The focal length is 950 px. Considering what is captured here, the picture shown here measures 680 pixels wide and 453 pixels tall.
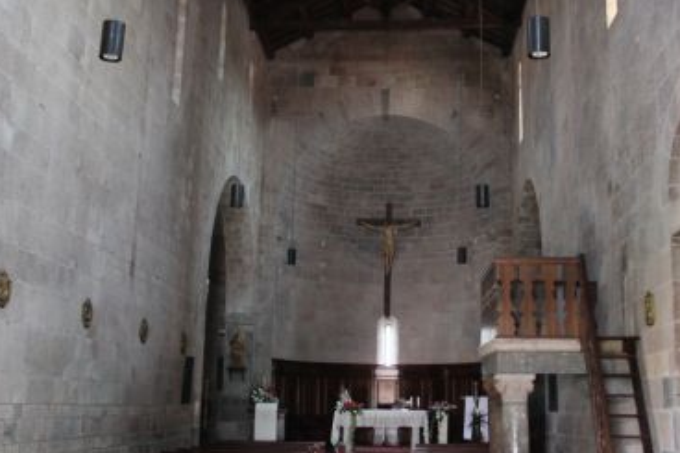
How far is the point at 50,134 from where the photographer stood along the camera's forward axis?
376 inches

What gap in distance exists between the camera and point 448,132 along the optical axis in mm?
20997

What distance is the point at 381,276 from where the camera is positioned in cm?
2230

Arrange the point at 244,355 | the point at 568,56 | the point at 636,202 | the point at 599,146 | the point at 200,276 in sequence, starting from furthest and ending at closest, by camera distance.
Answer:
the point at 244,355, the point at 200,276, the point at 568,56, the point at 599,146, the point at 636,202

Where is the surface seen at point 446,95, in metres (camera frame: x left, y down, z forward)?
(-2.38, -2.94, 20.95)

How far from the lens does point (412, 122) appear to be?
21402 mm

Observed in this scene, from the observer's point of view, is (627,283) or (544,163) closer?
(627,283)

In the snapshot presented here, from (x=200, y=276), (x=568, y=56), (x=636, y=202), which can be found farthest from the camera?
(x=200, y=276)

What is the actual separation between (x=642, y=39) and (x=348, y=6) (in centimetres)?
1282

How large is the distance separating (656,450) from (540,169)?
313 inches

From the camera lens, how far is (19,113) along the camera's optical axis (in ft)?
28.9

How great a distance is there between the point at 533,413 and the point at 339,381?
6524 millimetres

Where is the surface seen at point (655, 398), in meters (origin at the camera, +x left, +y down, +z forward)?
(-2.89, 1.57, 8.60)

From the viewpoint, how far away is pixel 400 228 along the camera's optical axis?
21676 millimetres

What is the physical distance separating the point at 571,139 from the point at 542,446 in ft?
18.0

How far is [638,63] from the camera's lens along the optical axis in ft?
30.5

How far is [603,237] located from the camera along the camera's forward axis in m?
10.9

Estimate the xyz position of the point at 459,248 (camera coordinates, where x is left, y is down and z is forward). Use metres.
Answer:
(-2.76, 0.51, 21.78)

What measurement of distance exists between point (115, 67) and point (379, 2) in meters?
10.9

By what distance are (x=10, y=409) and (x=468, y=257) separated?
1429 cm

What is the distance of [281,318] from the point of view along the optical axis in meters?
21.2

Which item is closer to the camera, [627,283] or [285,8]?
[627,283]

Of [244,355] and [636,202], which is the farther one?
[244,355]
